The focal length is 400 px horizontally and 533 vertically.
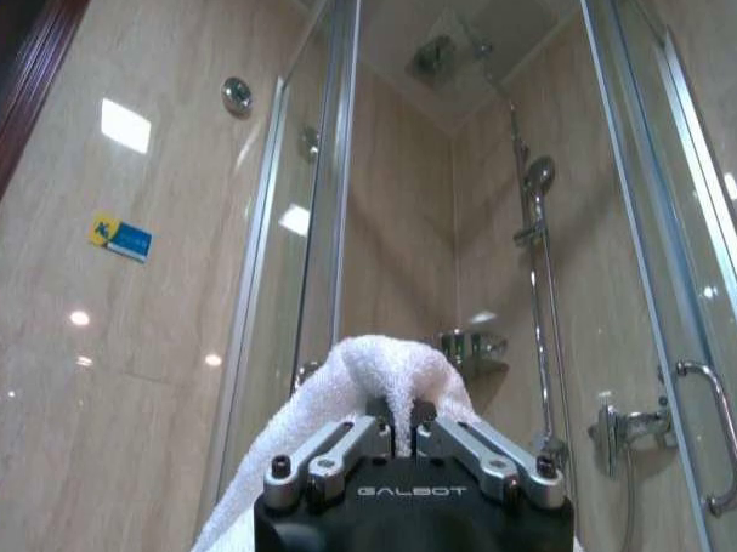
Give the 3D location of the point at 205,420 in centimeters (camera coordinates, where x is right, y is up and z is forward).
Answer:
(-37.8, -25.0, 92.0)

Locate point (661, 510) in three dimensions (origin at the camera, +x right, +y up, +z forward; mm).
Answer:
(614, -369, 809)

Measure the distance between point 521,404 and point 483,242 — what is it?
0.497 metres

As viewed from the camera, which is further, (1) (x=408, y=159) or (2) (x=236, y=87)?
(1) (x=408, y=159)

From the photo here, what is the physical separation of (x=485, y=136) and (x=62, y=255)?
4.657 feet

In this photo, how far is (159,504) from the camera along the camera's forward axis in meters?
0.825

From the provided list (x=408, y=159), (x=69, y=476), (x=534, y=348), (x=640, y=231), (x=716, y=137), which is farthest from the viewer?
(x=408, y=159)

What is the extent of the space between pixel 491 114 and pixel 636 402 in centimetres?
100.5

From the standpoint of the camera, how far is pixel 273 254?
1041 mm

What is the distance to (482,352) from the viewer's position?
4.195 ft

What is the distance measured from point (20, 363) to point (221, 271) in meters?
0.418

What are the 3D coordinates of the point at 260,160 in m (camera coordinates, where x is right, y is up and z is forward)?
(-0.329, 0.263, 1.207)

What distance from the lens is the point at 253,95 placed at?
1.257 metres

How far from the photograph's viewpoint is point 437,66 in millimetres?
1546

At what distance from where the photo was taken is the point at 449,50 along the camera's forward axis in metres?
1.492

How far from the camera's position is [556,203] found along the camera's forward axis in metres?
1.252

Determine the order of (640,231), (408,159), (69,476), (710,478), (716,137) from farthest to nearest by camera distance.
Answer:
(408,159), (716,137), (69,476), (640,231), (710,478)

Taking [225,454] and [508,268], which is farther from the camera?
[508,268]

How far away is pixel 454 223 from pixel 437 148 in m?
0.276

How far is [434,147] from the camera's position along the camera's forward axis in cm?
172.4

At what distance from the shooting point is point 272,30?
54.54 inches

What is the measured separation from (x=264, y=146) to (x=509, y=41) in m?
0.935
